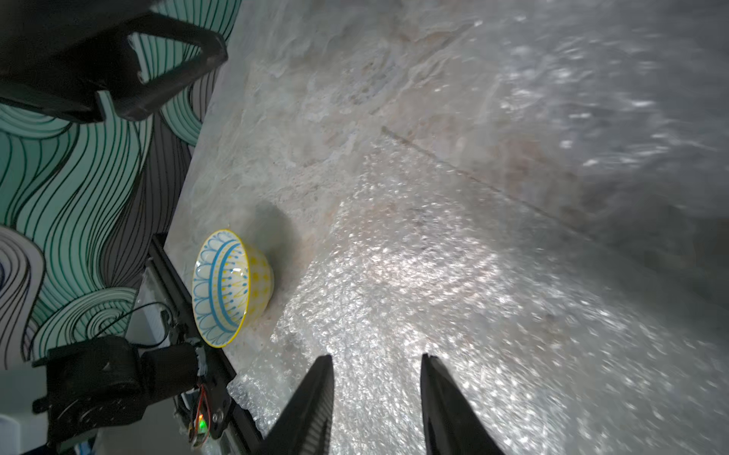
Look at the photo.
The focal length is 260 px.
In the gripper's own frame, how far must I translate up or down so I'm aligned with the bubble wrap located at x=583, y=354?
4.7 cm down
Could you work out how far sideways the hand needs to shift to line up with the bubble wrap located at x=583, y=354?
12.9 cm to the right
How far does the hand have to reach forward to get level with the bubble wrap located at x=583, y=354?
4.4 cm
